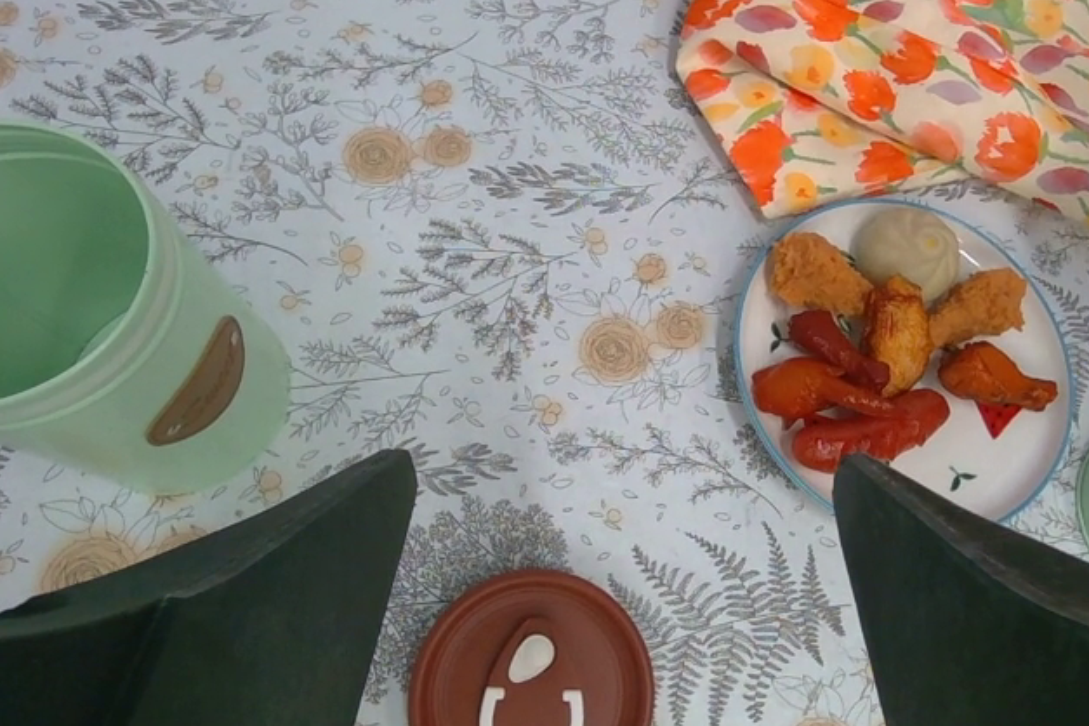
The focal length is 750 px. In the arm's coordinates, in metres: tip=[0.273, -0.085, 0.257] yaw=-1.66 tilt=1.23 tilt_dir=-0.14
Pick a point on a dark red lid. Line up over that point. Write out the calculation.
Dark red lid: at (530, 681)
Spot straight below the gripper: (562, 568)
Gap right in the picture ~ -0.012 m
Gap up in the picture ~ -0.051 m
Picture right, in the arm's axes = (cos(yaw), sin(yaw)) = (cos(-1.66), sin(-1.66)) = (-0.089, -0.996)
Picture up, in the arm's axes = (-sin(yaw), cos(yaw)) = (0.996, -0.089)
Move = gap right * picture right + gap up * picture up = -0.012 * (-0.089, -0.996) + (-0.051) * (0.996, -0.089) = (-0.050, 0.016) m
Target = tip + move = (0.273, -0.085) + (-0.050, 0.016) = (0.223, -0.069) m
Length of the move = sqrt((-0.050)**2 + 0.016**2) = 0.052 m
Already lined up (within 0.02 m)? 0.052 >= 0.02, so no
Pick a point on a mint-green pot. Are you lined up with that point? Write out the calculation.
Mint-green pot: at (51, 318)
Spot straight below the gripper: (562, 568)
Gap right in the picture ~ -0.242 m
Gap up in the picture ~ 0.106 m
Picture right, in the arm's axes = (cos(yaw), sin(yaw)) = (cos(-1.66), sin(-1.66)) = (-0.089, -0.996)
Picture up, in the arm's axes = (-sin(yaw), cos(yaw)) = (0.996, -0.089)
Move = gap right * picture right + gap up * picture up = -0.242 * (-0.089, -0.996) + 0.106 * (0.996, -0.089) = (0.127, 0.232) m
Target = tip + move = (0.273, -0.085) + (0.127, 0.232) = (0.400, 0.147) m
Length of the move = sqrt(0.127**2 + 0.232**2) = 0.264 m
Lined up (within 0.02 m)? 0.264 >= 0.02, so no
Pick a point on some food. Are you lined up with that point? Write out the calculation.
Food: at (895, 344)
Spot straight below the gripper: (562, 568)
Gap right in the picture ~ 0.179 m
Gap up in the picture ~ 0.121 m
Picture right, in the arm's axes = (cos(yaw), sin(yaw)) = (cos(-1.66), sin(-1.66)) = (-0.089, -0.996)
Picture up, in the arm's axes = (-sin(yaw), cos(yaw)) = (0.996, -0.089)
Move = gap right * picture right + gap up * picture up = 0.179 * (-0.089, -0.996) + 0.121 * (0.996, -0.089) = (0.105, -0.189) m
Target = tip + move = (0.273, -0.085) + (0.105, -0.189) = (0.378, -0.274) m
Length of the move = sqrt(0.105**2 + (-0.189)**2) = 0.216 m
Lined up (within 0.02 m)? 0.216 >= 0.02, so no
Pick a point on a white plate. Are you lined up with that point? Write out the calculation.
White plate: at (976, 459)
Spot straight below the gripper: (562, 568)
Gap right in the picture ~ 0.235 m
Gap up in the picture ~ 0.065 m
Picture right, in the arm's axes = (cos(yaw), sin(yaw)) = (cos(-1.66), sin(-1.66)) = (-0.089, -0.996)
Picture up, in the arm's axes = (-sin(yaw), cos(yaw)) = (0.996, -0.089)
Move = gap right * picture right + gap up * picture up = 0.235 * (-0.089, -0.996) + 0.065 * (0.996, -0.089) = (0.044, -0.240) m
Target = tip + move = (0.273, -0.085) + (0.044, -0.240) = (0.317, -0.325) m
Length of the move = sqrt(0.044**2 + (-0.240)**2) = 0.244 m
Lined up (within 0.02 m)? 0.244 >= 0.02, so no
